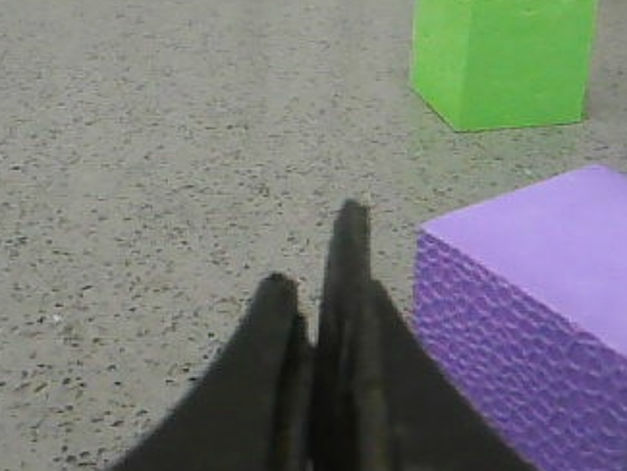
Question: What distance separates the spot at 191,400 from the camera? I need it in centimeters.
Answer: 9.0 centimeters or so.

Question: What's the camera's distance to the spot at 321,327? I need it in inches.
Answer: Estimated at 5.1 inches.

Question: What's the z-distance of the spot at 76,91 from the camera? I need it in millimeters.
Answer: Close to 434 millimeters.

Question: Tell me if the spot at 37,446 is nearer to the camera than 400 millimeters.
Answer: yes

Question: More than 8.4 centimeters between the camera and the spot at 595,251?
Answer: yes

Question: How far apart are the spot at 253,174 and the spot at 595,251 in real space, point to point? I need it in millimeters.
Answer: Somewhere around 184 millimeters.

